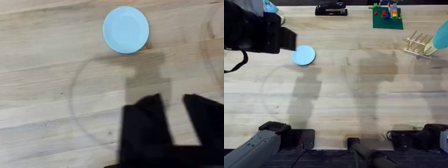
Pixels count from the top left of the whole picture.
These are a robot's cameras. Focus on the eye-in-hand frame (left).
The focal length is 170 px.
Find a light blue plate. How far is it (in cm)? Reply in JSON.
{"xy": [125, 29], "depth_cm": 42.4}
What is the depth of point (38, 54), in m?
0.42
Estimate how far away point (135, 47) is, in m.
0.43
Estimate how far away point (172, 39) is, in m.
0.44
